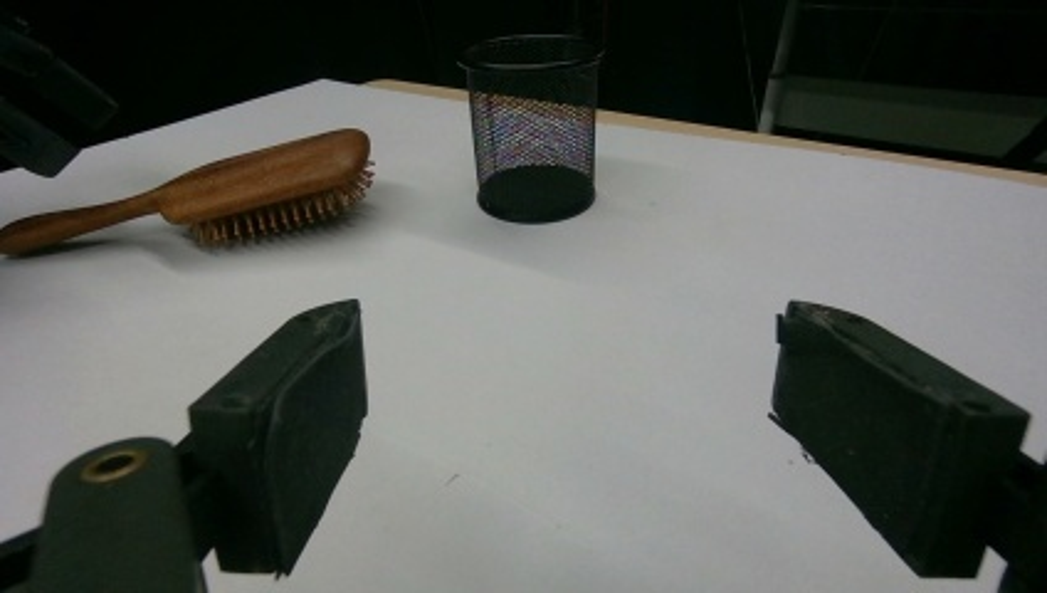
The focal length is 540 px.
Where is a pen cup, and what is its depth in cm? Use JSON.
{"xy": [537, 127], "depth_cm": 31.2}
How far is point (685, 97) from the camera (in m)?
1.857
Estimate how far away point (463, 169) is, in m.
0.430
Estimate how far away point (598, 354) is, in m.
0.246
